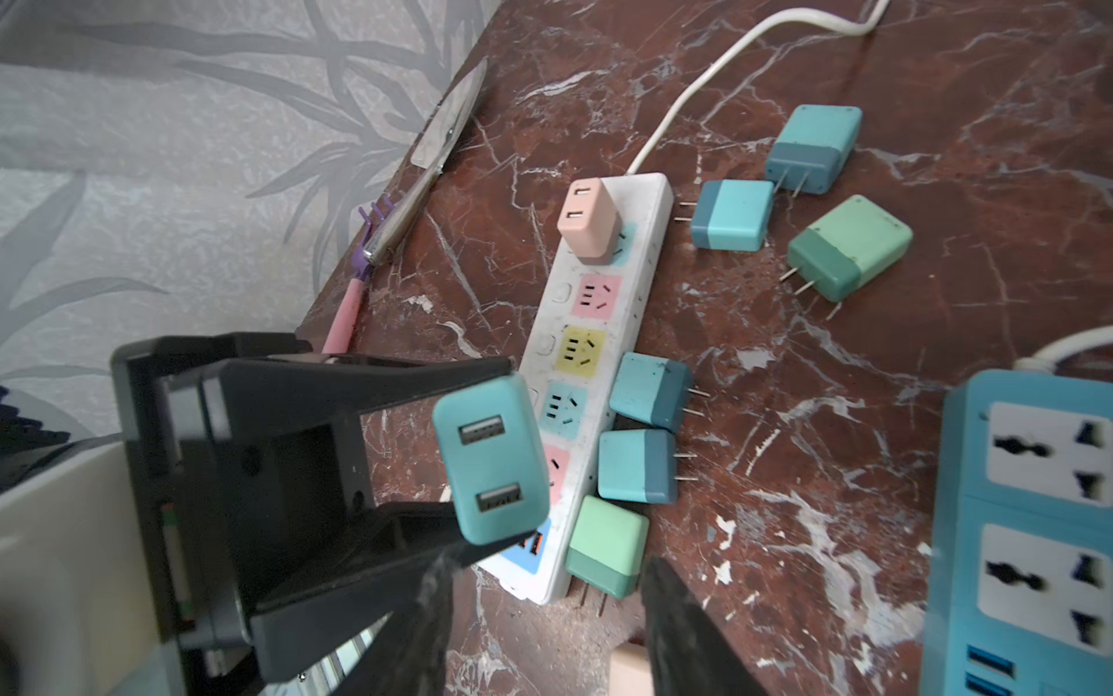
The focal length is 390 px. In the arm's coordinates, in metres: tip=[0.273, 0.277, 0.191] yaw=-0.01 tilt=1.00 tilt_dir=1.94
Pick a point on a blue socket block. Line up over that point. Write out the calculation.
Blue socket block: at (484, 424)
Going straight down, the gripper lands at: (693, 558)
Error right in the picture: about -0.013 m
Error up in the picture: about 0.034 m
Picture right, in the arm's axes = (cos(yaw), sin(yaw)) = (cos(-0.01), sin(-0.01)) = (1.000, -0.010)
Picture up, in the arm's axes = (-sin(yaw), cos(yaw)) = (0.010, 1.000)
Move = error right * picture right + error up * picture up = -0.013 * (1.000, -0.010) + 0.034 * (0.010, 1.000) = (-0.013, 0.034) m
New position = tip + move = (0.273, 0.277) + (-0.013, 0.034) = (0.260, 0.311) m
Length of the move = sqrt((-0.013)^2 + 0.034^2) = 0.036 m
Lined up before the move (within 0.02 m)? 0.036 >= 0.02, so no
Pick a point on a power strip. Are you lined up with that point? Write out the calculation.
Power strip: at (593, 300)
Going straight down, the gripper lands at: (693, 558)
Error right in the picture: about -0.044 m
Error up in the picture: about 0.165 m
Picture right, in the arm's axes = (cos(yaw), sin(yaw)) = (cos(-0.01), sin(-0.01)) = (1.000, -0.010)
Picture up, in the arm's axes = (-sin(yaw), cos(yaw)) = (0.010, 1.000)
Move = error right * picture right + error up * picture up = -0.044 * (1.000, -0.010) + 0.165 * (0.010, 1.000) = (-0.042, 0.165) m
New position = tip + move = (0.273, 0.277) + (-0.042, 0.165) = (0.231, 0.442) m
Length of the move = sqrt((-0.042)^2 + 0.165^2) = 0.170 m
Lined up (within 0.02 m)? 0.170 >= 0.02, so no
